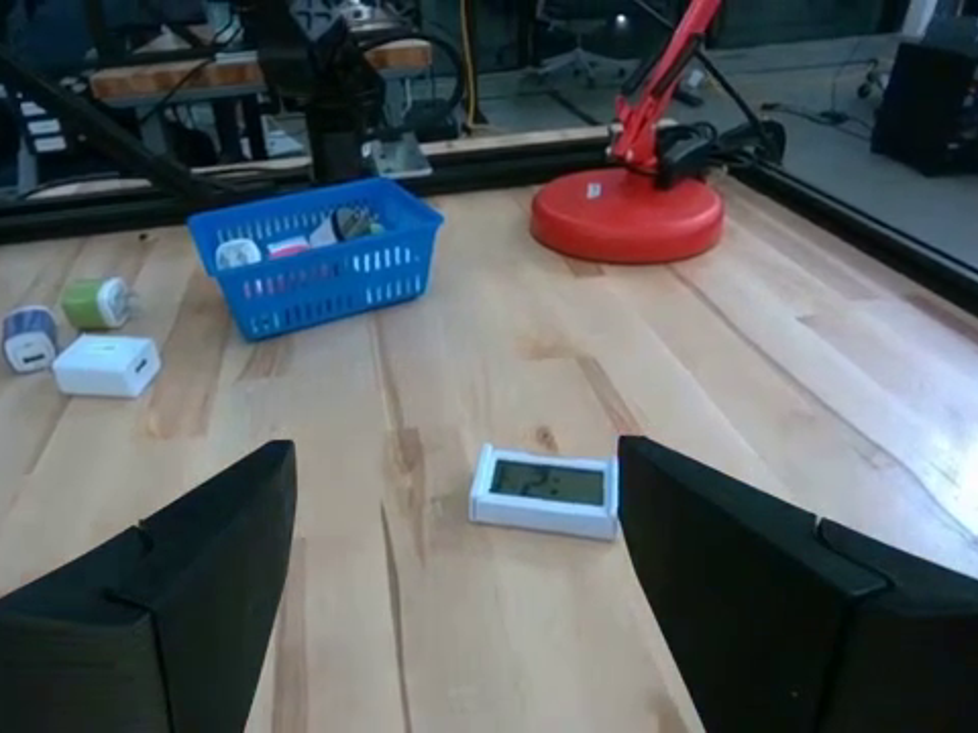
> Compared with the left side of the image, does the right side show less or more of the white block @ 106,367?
less
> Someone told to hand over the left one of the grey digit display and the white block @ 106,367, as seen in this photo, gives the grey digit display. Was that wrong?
yes
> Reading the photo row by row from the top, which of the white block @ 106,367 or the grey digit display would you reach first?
the white block
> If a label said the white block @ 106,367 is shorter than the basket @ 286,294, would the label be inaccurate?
no
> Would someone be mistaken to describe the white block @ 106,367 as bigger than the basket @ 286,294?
yes
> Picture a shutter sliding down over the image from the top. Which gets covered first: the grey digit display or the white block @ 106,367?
the white block
